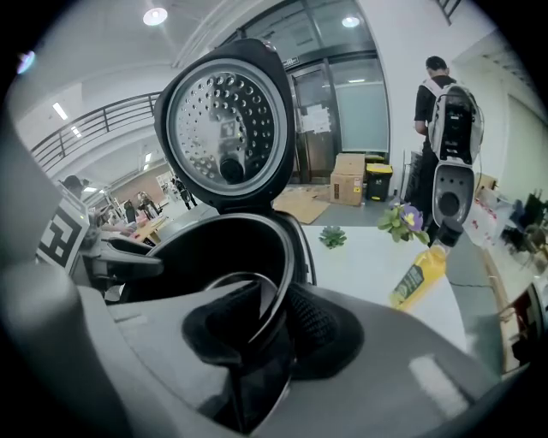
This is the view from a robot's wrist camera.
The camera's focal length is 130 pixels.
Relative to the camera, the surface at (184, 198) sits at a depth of 3.911 m.
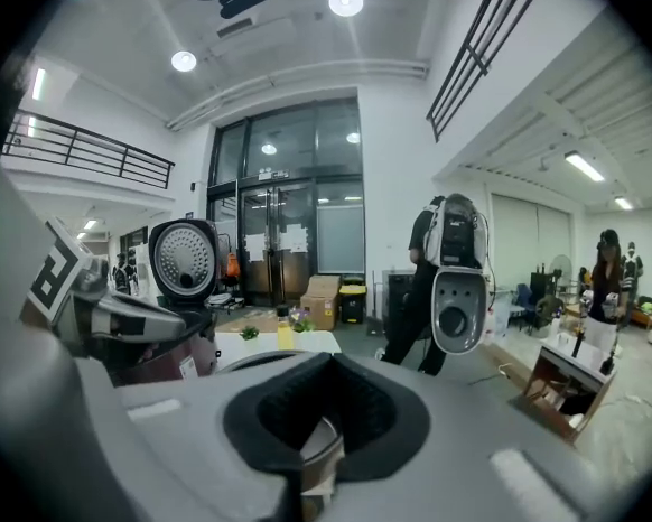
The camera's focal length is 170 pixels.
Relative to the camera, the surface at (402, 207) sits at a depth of 2.549 m.
